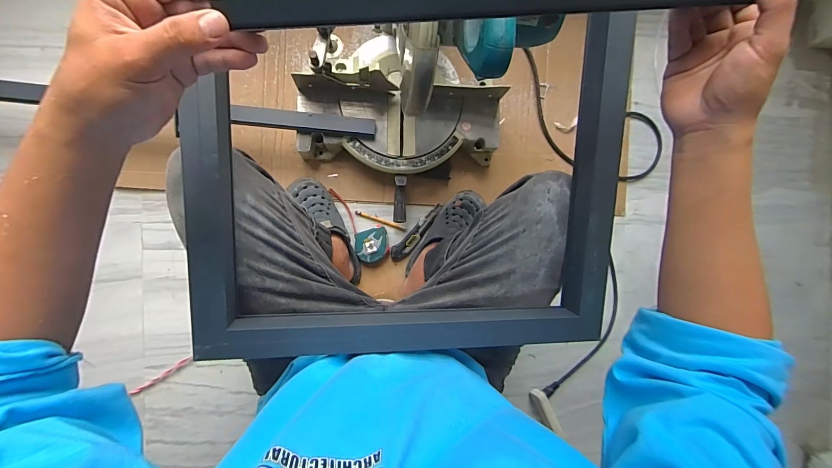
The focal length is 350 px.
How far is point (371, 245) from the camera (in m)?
0.830
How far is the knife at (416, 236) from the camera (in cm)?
87.4
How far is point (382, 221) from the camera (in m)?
0.864
